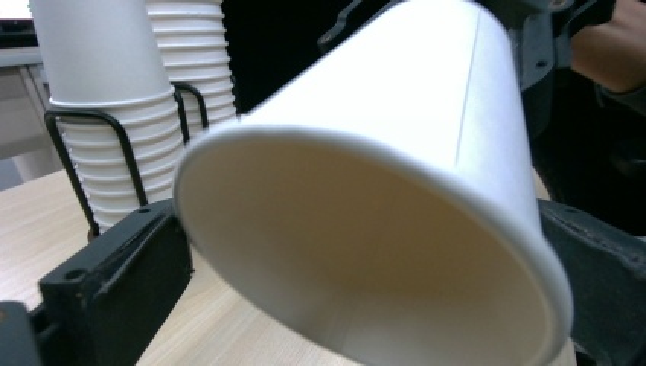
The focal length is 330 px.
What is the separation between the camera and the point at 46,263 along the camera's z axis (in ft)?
0.929

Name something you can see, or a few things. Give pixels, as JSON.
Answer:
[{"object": "cup", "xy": [366, 189]}]

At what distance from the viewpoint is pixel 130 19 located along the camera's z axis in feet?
0.759

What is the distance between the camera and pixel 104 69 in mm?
227

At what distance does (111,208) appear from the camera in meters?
0.267

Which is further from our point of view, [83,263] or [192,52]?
[192,52]

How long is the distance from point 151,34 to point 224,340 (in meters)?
0.230

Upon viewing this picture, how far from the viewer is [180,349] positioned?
0.681 feet

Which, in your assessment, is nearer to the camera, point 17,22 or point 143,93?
point 143,93

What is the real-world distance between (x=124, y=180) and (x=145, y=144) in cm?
3.3

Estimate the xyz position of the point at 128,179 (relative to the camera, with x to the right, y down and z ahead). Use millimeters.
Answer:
(-151, -3, 255)

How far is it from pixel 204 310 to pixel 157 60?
0.194 m

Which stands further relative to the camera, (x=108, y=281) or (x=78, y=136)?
(x=78, y=136)

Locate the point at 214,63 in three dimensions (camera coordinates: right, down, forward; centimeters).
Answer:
(-10.7, -11.8, 32.5)

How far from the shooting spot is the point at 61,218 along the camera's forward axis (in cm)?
34.5

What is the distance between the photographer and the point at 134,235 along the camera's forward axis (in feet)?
0.237

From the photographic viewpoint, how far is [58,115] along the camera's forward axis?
23.6 centimetres

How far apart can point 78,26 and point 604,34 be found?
1.120ft
